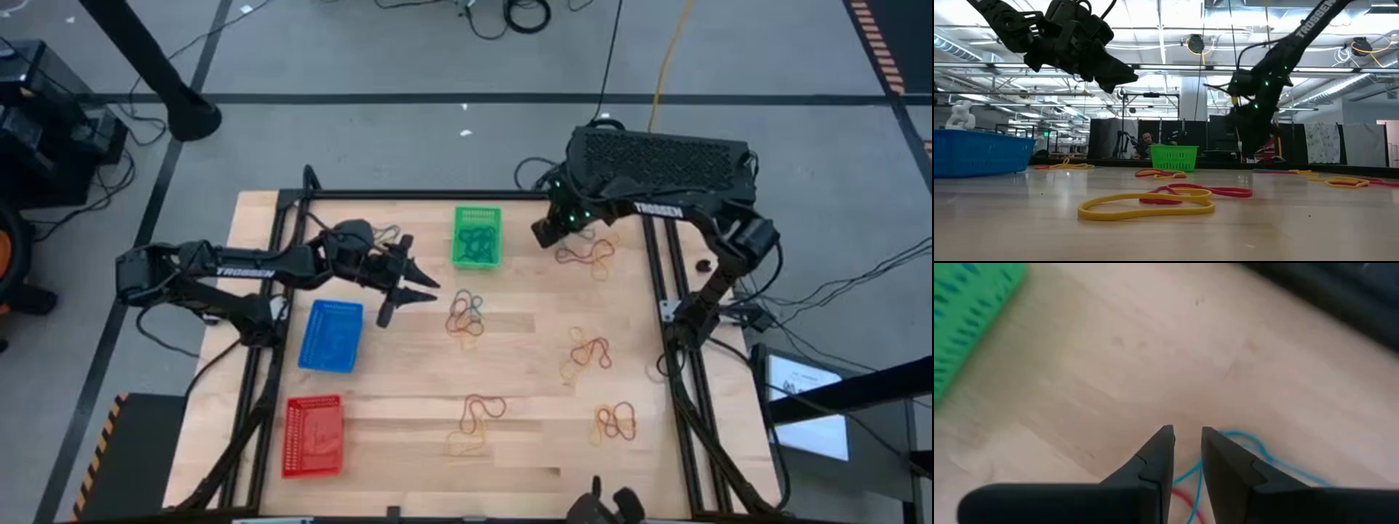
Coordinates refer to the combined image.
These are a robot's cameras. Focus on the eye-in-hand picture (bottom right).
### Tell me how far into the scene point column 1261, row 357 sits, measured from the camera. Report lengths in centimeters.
Maybe 14.2 centimeters.

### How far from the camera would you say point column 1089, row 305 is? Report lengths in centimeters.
Around 15.3 centimeters.

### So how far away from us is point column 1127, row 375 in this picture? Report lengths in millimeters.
Its depth is about 149 millimeters.

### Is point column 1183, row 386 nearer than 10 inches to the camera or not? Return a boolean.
True

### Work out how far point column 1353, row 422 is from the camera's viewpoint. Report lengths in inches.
Somewhere near 5.3 inches.

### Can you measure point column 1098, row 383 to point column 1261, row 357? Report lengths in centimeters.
They're about 10.2 centimeters apart.

